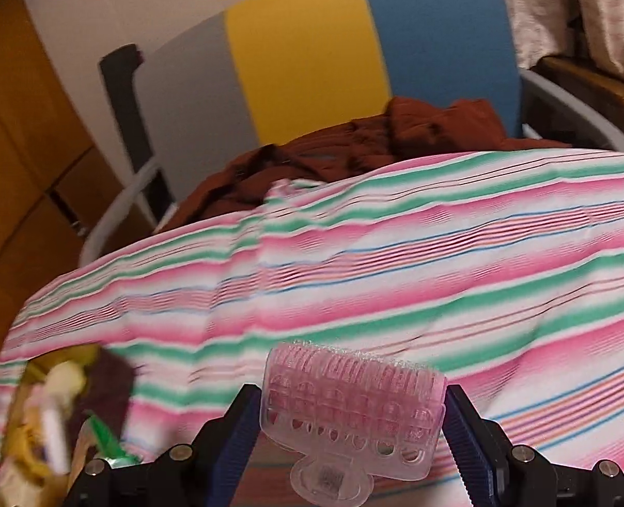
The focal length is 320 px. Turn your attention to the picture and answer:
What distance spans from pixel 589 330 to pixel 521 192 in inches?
6.74

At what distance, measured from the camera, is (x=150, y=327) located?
1.034 feet

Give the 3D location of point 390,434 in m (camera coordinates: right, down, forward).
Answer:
(0.025, 0.058, 0.088)

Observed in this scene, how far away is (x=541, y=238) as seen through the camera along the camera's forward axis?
0.789 ft

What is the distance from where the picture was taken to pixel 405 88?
72.9cm

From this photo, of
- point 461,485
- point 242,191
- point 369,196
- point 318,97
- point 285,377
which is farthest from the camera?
point 318,97

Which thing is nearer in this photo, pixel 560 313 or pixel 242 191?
pixel 560 313

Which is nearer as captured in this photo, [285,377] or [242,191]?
[285,377]

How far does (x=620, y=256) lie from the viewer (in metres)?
0.194

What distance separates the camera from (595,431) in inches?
4.58

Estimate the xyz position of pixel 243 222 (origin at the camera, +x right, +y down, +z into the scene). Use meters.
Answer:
(-0.088, -0.041, 0.402)

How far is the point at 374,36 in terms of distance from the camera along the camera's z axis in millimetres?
666

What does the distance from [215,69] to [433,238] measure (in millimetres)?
822

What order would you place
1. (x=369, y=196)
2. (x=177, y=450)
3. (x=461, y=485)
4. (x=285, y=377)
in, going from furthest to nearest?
(x=369, y=196) → (x=461, y=485) → (x=285, y=377) → (x=177, y=450)

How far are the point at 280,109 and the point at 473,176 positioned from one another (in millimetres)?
646

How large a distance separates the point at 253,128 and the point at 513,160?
72.4 centimetres

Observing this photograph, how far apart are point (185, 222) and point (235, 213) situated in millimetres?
241

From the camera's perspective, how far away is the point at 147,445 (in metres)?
0.212

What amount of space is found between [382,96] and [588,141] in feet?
1.686

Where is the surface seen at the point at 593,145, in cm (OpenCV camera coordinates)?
(53.0, -24.6, 41.2)

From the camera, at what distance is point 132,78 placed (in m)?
0.862

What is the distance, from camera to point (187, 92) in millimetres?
822

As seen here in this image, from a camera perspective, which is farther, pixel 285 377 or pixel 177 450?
pixel 285 377
